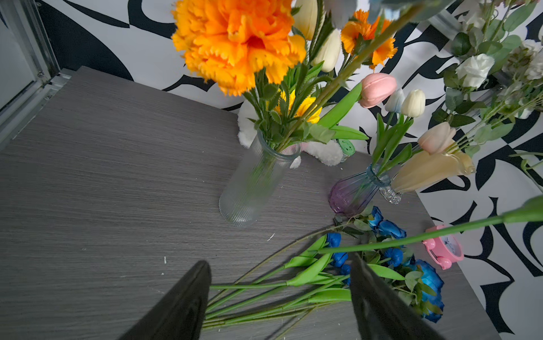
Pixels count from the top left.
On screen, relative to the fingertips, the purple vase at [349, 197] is higher.
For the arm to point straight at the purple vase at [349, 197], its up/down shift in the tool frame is 0.188 meters down.
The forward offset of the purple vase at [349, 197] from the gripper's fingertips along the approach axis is 0.315 meters.
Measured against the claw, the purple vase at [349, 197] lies right.
